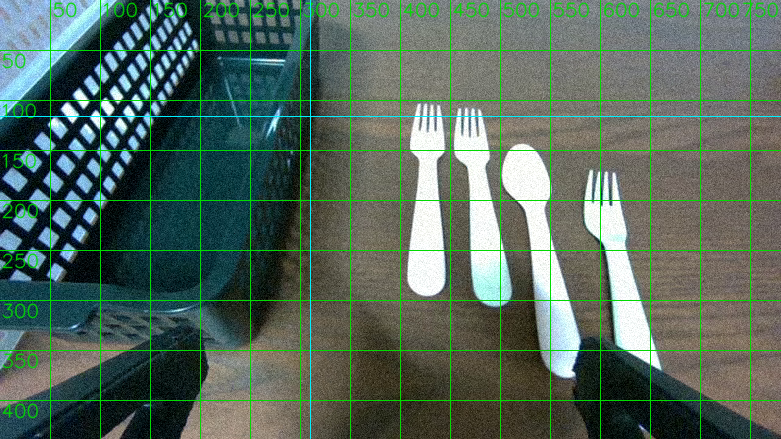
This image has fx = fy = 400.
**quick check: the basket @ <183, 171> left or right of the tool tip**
left

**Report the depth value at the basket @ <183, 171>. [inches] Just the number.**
11.0

